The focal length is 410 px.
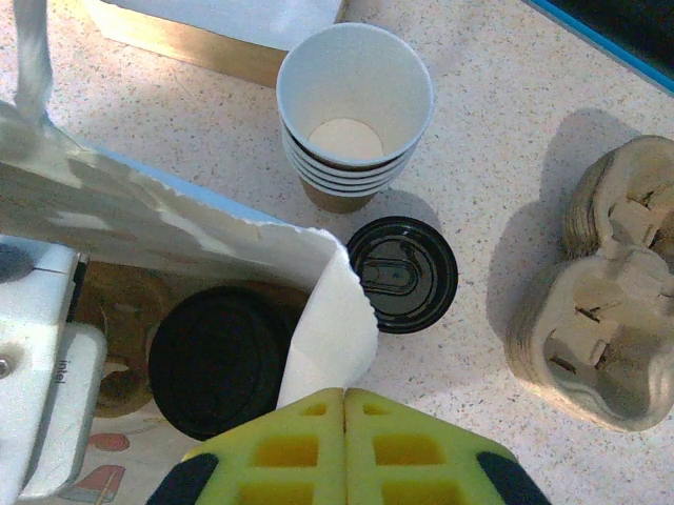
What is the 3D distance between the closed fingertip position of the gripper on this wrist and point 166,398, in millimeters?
165

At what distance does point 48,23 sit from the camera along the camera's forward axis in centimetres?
38.0

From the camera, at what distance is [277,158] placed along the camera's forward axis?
14.53 inches

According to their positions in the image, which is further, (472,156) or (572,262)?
(472,156)

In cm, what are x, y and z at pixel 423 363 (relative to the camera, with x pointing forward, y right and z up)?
(34.1, 7.1, -8.9)

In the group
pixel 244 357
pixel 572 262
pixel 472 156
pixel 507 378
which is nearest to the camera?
pixel 244 357

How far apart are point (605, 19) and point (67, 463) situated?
0.547 metres

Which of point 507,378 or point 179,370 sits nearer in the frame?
point 179,370

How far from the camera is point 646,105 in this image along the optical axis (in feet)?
1.334

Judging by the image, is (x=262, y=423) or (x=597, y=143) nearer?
(x=262, y=423)

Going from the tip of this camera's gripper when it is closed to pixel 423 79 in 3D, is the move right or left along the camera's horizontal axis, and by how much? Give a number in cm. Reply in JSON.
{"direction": "right", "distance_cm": 4.7}

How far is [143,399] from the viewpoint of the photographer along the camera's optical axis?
281 mm

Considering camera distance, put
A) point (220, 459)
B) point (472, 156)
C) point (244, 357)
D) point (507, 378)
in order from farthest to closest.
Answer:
1. point (472, 156)
2. point (507, 378)
3. point (244, 357)
4. point (220, 459)

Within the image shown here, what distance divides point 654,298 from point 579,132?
18.6 centimetres

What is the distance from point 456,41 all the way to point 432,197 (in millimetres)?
167

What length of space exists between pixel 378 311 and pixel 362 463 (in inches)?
10.39

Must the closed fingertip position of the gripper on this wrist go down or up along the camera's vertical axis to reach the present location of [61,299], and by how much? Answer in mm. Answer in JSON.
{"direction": "up", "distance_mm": 25}

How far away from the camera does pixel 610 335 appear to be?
31.5cm

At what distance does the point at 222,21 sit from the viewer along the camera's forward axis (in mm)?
376

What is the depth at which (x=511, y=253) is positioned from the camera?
0.366 m

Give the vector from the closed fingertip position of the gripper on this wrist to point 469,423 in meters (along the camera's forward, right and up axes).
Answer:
(0.240, 0.105, -0.101)

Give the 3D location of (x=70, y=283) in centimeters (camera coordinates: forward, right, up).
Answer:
(9.8, -6.4, -0.6)

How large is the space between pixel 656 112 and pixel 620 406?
1.001ft

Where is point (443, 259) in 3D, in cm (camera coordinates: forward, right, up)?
(31.4, 8.0, -0.2)

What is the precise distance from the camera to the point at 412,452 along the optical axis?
7.2 centimetres

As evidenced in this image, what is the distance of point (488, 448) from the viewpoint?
0.064 meters

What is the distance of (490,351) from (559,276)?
9.7cm
